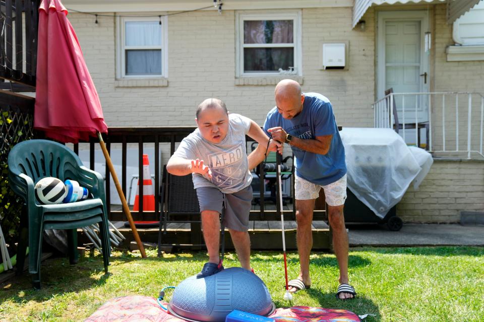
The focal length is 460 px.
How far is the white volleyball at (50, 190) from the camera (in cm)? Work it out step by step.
Opposite edges: (35, 190), (67, 190)
Physical size ≈ 27.0 cm
Size in the image = 67 - 35 = 32 px
Depth = focal length · physical size / size in the image = 460 · 27.0 / 32 = 388.1 cm
